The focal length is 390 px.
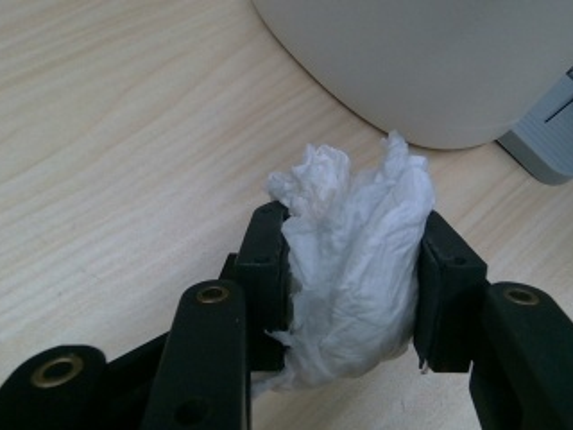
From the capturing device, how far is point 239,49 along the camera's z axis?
0.202m

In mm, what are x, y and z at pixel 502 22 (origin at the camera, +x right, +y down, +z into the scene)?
(63, -56, 109)

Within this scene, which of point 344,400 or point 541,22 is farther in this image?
point 344,400

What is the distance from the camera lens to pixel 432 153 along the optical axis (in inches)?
6.94

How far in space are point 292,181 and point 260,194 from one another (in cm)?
7.2

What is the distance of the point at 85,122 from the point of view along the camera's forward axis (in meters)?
0.183

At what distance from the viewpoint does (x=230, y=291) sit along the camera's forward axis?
72mm

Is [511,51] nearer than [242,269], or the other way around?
[242,269]

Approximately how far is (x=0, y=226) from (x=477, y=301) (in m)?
0.177

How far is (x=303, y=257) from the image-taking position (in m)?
0.085

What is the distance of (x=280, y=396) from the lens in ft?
0.447

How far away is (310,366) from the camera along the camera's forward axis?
0.081 metres

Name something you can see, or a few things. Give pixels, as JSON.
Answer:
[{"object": "crumpled white tissue", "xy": [351, 260]}]

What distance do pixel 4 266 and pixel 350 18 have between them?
0.535 feet

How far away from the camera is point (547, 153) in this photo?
6.41 inches

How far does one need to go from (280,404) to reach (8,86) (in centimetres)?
19.0

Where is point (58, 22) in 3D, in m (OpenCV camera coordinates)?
(-0.119, -0.101, 0.210)
